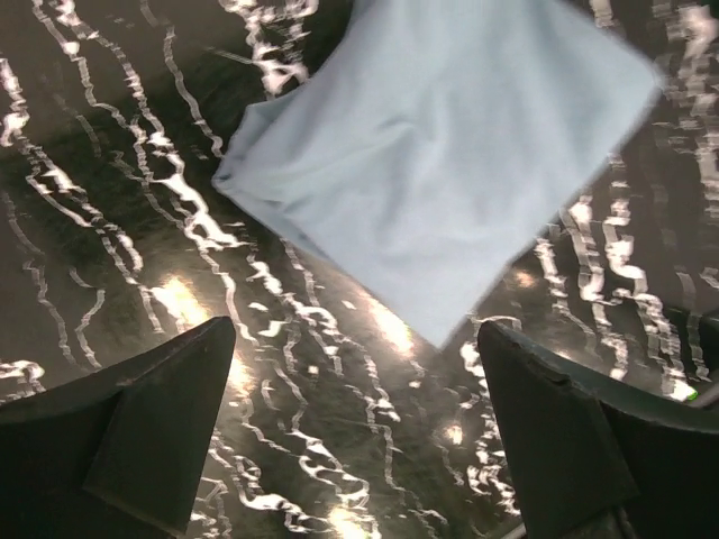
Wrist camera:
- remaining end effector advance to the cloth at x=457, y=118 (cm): 19
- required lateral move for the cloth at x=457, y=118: right
